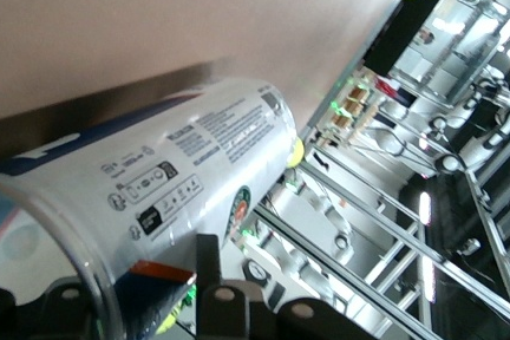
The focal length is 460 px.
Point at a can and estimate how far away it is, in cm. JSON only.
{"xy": [109, 204], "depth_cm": 12.9}
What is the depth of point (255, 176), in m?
0.205
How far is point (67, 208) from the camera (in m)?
0.120
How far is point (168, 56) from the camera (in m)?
0.225
